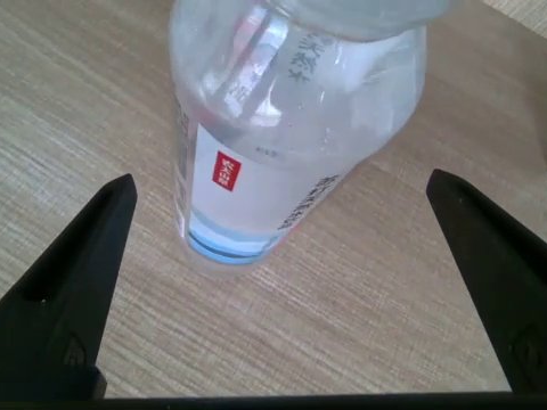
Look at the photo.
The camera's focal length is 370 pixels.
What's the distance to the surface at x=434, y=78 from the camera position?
30.8 cm
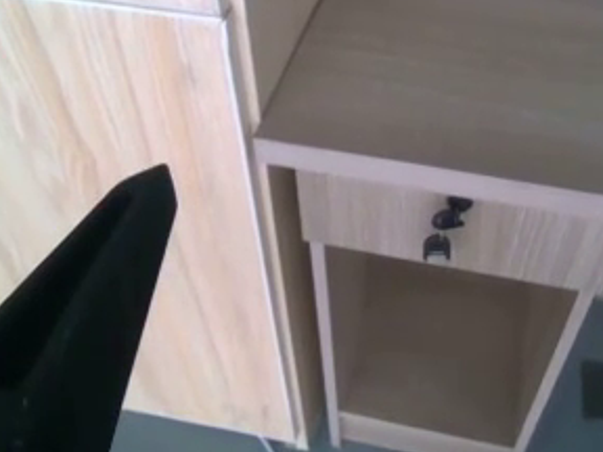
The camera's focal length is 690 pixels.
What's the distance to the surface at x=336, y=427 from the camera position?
98.0 cm
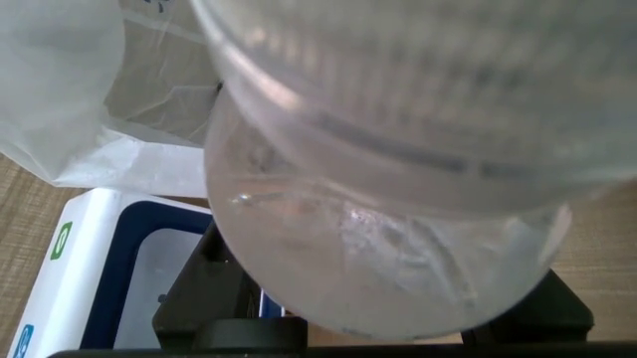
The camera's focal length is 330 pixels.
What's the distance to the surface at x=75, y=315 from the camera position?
15.0 cm
